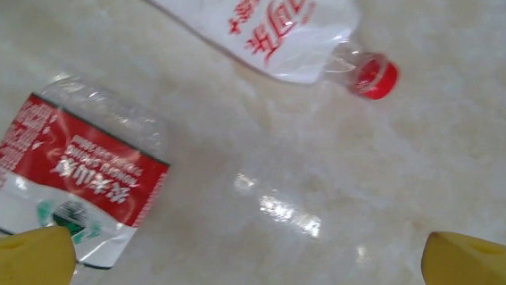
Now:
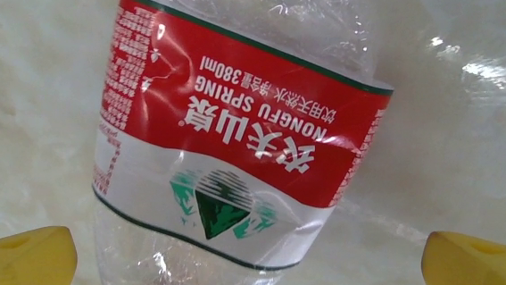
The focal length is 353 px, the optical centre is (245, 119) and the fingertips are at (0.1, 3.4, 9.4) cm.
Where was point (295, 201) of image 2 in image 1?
[114, 220]
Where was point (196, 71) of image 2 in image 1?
[70, 141]
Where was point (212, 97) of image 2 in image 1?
[76, 157]
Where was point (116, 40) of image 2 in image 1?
[21, 118]
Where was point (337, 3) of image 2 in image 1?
[148, 120]
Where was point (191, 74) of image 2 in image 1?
[66, 143]
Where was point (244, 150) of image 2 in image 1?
[88, 189]
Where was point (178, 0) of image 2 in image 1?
[67, 104]
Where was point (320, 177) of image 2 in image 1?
[130, 206]
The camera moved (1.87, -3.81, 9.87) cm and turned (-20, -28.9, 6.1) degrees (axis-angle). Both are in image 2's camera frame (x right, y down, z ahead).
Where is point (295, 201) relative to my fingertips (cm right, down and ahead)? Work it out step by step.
Match in image 1: (114, 220)
Lens distortion: small
Without the rotation = (114, 220) rotated by (20, 28.9, -6.1) degrees = (305, 93)
Parallax in y = 93 − 201 = -108 px
Pixels from centre = 93 − 119 = -26 px
Depth = (focal length × move down − pixels from centre × move ahead) / parallax = (353 × (-3.81) − (-26) × 9.87) / (-108) = (-1344.93 − (-256.62)) / (-108) = -1088.31 / (-108) = 10.1 cm
Right of the camera = (x − centre x) × depth / focal length = (295 − 245) × 10.1 / 353 = 1.4 cm
Down from the camera = (y − centre y) × depth / focal length = (201 − 119) × 10.1 / 353 = 2.3 cm
From the fingertips = (right, down, depth) − fingertips = (1.4, 2.3, 10.1) − (0.1, 3.4, 9.4) = (1.3, -1.1, 0.7) cm
Would the fingertips close on that exact spot? maybe
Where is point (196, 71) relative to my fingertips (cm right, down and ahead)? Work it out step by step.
Match in image 1: (70, 141)
Lens distortion: small
Without the rotation = (70, 141) rotated by (20, 28.9, -6.1) degrees = (256, 25)
Parallax in x = 256 − 196 = 60 px
Pixels from centre = 256 − 245 = 11 px
Depth = (focal length × move right − pixels from centre × move ahead) / parallax = (353 × 1.87 − 11 × 9.87) / 60 = (660.11 − 108.57) / 60 = 551.54 / 60 = 9.2 cm
Right of the camera = (x − centre x) × depth / focal length = (196 − 245) × 9.2 / 353 = -1.3 cm
Down from the camera = (y − centre y) × depth / focal length = (71 − 119) × 9.2 / 353 = -1.3 cm
From the fingertips = (right, down, depth) − fingertips = (-1.3, -1.3, 9.2) − (0.1, 3.4, 9.4) = (-1.4, -4.7, -0.2) cm
Would the fingertips close on that exact spot? no
